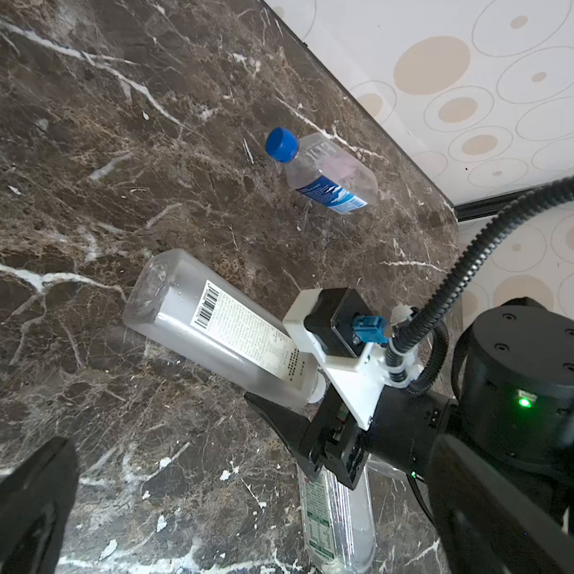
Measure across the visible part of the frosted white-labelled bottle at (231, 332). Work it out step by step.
Real size ≈ 5.5 cm
Edge pixels: (211, 370), (249, 299)
Apparent size = √((249 − 211)² + (370 − 299)²) = 81 px
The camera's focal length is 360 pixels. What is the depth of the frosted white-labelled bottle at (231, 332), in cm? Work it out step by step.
Distance = focal length × real size / apparent size = 360 × 5.5 / 81 = 24.4 cm
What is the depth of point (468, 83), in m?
0.56
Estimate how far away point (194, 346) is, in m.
0.24
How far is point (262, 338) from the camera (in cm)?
26.5
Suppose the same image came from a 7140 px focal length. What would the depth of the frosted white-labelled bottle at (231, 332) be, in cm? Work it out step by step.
Distance = focal length × real size / apparent size = 7140 × 5.5 / 81 = 484.8 cm
